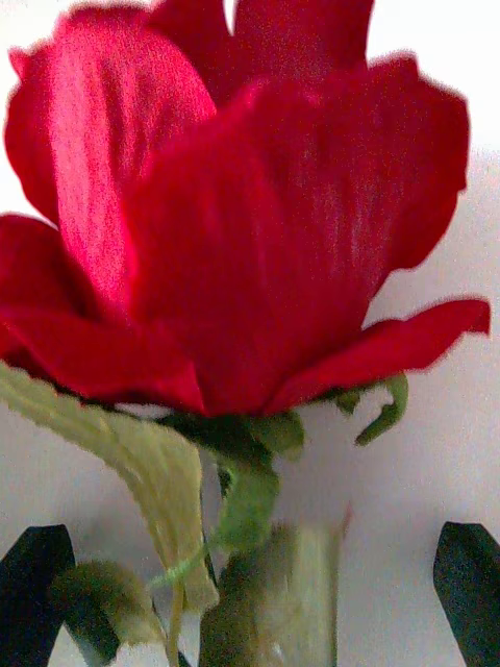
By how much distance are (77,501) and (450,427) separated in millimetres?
99

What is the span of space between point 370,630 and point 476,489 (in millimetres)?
44

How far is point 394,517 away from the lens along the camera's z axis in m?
0.102

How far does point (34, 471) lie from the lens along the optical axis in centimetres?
11.0

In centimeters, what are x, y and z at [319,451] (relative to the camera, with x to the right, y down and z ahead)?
(1.9, 3.0, 10.4)

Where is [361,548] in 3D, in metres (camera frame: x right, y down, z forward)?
(0.030, 0.054, 0.103)

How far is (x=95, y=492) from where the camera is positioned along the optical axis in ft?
0.357

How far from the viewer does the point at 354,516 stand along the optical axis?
0.103 m

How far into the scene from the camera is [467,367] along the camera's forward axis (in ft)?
0.337

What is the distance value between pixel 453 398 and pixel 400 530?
36 millimetres

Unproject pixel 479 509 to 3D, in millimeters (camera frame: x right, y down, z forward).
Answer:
(59, 43, 101)

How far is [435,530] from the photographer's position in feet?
0.334

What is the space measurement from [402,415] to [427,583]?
4.3 centimetres

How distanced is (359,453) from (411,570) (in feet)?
0.104

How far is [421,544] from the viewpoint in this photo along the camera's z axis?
10.2 cm

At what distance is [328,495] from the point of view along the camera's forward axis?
0.341 feet

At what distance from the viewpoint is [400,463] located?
0.338 ft
